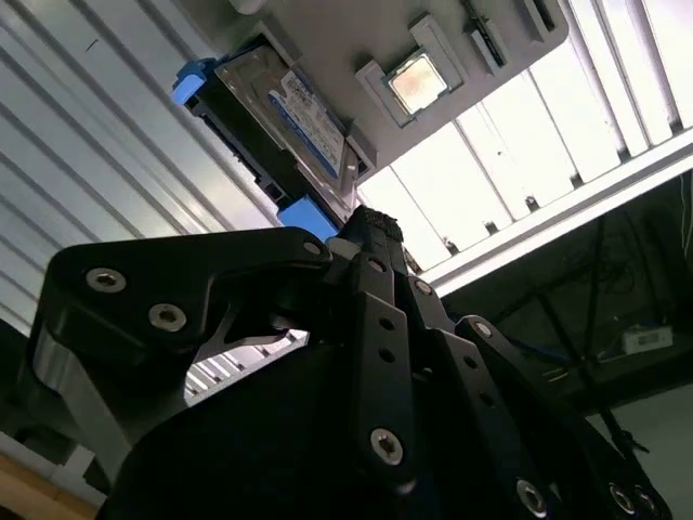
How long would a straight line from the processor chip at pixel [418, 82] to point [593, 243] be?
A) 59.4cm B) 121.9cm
B)

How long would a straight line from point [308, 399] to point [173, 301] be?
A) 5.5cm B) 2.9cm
B)

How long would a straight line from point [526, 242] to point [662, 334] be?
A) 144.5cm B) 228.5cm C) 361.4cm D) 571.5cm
A)

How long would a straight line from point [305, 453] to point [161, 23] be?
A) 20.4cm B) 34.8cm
B)

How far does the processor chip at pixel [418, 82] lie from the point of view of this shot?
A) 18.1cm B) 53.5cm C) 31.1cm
C)

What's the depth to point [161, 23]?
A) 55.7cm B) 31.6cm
B)

